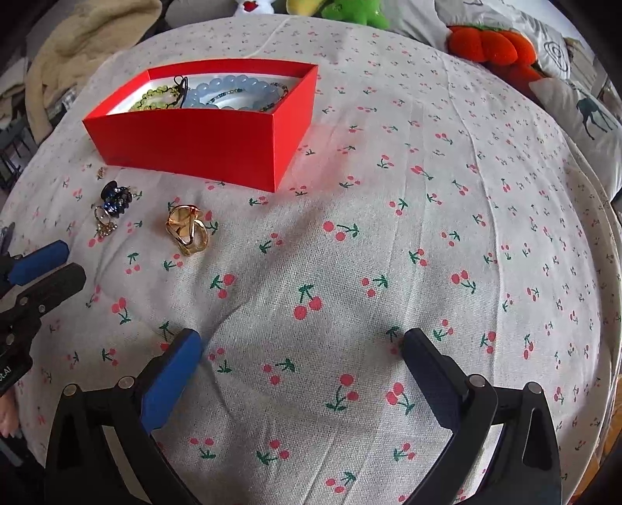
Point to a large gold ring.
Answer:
(186, 232)

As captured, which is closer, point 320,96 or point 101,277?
point 101,277

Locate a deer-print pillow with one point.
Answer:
(583,113)

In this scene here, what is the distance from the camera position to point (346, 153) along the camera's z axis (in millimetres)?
160

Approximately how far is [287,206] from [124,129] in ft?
0.445

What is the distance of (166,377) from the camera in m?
0.069

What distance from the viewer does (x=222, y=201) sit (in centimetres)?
13.9

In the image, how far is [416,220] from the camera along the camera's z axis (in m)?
0.133

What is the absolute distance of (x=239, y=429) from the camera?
0.079 meters

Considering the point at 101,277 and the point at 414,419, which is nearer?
the point at 414,419

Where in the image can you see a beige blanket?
[81,51]

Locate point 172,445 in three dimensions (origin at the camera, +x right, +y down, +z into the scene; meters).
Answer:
(-0.060, 0.083, 0.071)

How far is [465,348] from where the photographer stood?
0.335ft

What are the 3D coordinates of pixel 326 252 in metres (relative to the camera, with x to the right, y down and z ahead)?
(0.011, -0.005, 0.122)

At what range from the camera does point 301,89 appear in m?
0.119

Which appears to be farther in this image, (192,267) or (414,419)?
(192,267)

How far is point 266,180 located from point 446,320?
13.0 centimetres

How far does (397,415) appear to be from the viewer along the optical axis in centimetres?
8.6

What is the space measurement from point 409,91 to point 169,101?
271 millimetres

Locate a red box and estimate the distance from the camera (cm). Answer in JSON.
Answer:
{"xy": [194, 143], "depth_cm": 12.0}

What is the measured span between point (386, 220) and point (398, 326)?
0.198ft

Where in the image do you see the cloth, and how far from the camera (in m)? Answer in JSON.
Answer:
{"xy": [427, 232], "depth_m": 0.130}
